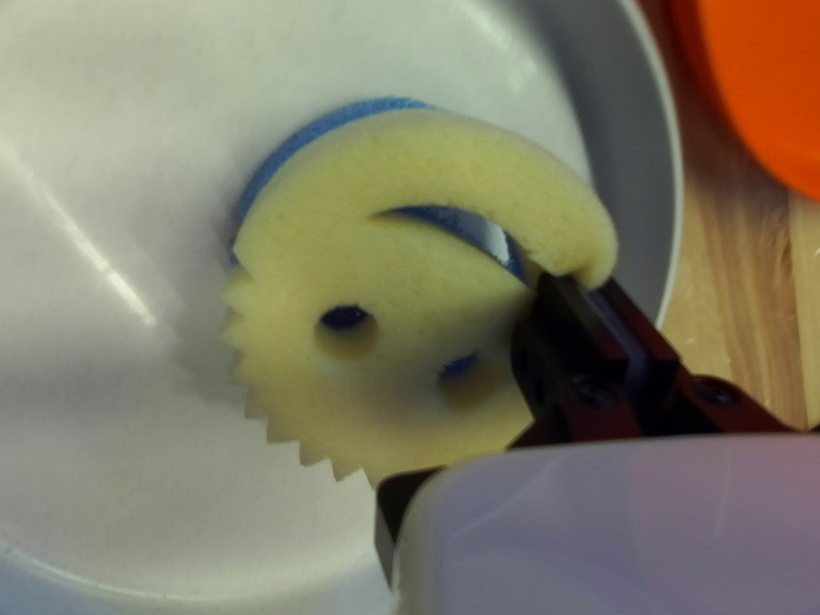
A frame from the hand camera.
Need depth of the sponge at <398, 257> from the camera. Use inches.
5.5 inches.
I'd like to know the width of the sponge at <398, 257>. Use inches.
2.9 inches.
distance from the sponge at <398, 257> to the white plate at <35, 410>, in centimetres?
11.6 centimetres.
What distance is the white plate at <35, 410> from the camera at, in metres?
0.177 metres.
